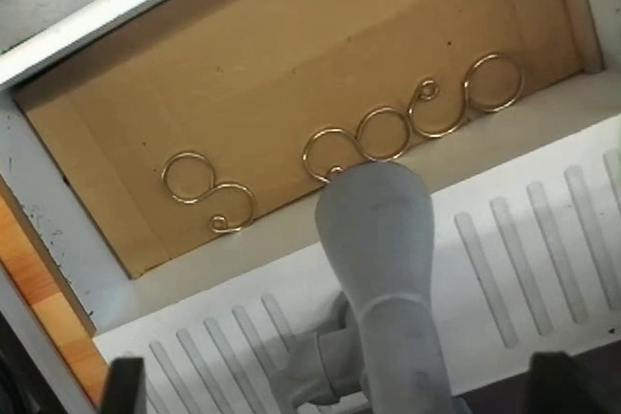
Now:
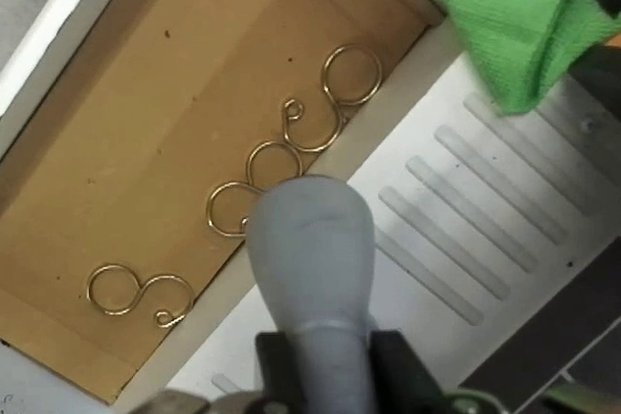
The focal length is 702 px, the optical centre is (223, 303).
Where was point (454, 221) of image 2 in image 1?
[539, 252]
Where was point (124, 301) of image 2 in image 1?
[192, 192]
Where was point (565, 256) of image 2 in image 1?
[611, 322]
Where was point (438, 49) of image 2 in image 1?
[600, 98]
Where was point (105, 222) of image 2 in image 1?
[213, 112]
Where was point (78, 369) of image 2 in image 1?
[119, 235]
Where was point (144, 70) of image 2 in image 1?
out of view
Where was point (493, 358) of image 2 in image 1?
[507, 381]
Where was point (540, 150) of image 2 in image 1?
out of view
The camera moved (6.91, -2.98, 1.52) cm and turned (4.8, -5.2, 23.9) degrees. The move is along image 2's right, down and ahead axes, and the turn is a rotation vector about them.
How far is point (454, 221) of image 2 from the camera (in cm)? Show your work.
Same point in image 1: (539, 252)
Lens distortion: small
Without the rotation = (539, 252) rotated by (-4.8, 5.2, -23.9) degrees = (575, 167)
Shift in x = 575 - 454 = 121 px
Pixels from centre = 575 - 223 = 352 px
Depth = (focal length * move right - pixels from centre * move ahead) / shift = (702 * 6.91 - 352 * 1.52) / 121 = (4850.82 - 535.04) / 121 = 4315.78 / 121 = 35.7 cm
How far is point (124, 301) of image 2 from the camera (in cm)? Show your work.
Same point in image 1: (192, 192)
Lens distortion: small
Without the rotation = (192, 192) rotated by (-4.8, 5.2, -23.9) degrees = (224, 259)
Shift in x = 224 - 124 = 100 px
Pixels from centre = 224 - 223 = 1 px
Depth = (focal length * move right - pixels from centre * move ahead) / shift = (702 * 6.91 - 1 * 1.52) / 100 = (4850.82 - 1.52) / 100 = 4849.3 / 100 = 48.5 cm
